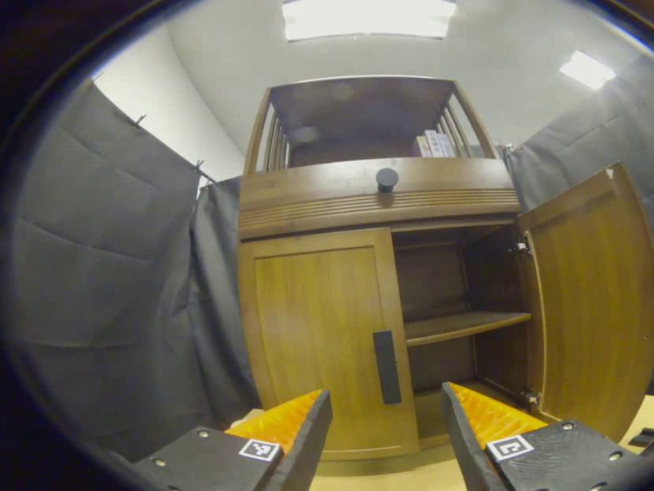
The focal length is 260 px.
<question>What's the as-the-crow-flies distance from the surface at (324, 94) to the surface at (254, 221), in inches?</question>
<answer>approximately 25.9 in</answer>
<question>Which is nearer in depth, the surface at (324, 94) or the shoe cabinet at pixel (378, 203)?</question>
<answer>the shoe cabinet at pixel (378, 203)</answer>
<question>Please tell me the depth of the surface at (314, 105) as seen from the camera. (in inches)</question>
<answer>approximately 34.2 in</answer>
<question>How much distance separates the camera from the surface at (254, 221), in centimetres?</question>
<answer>approximately 55.7 cm</answer>
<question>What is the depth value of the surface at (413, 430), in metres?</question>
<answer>approximately 0.385 m</answer>
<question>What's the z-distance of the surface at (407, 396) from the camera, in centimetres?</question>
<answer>approximately 41.3 cm</answer>
